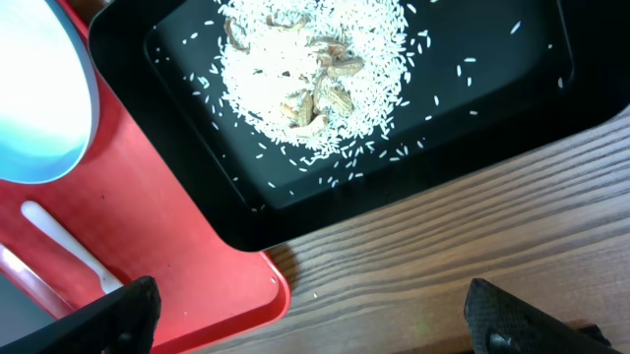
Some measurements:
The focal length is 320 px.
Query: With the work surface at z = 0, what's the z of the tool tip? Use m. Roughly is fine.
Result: 0.16 m
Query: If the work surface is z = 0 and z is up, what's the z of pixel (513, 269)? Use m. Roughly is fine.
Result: 0.00 m
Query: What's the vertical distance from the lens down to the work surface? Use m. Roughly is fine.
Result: 0.23 m
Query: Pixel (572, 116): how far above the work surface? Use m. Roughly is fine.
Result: 0.02 m
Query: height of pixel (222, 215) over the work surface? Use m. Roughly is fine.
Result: 0.03 m
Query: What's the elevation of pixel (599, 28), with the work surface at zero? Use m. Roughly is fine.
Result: 0.02 m
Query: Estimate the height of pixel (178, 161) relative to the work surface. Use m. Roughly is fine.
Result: 0.03 m
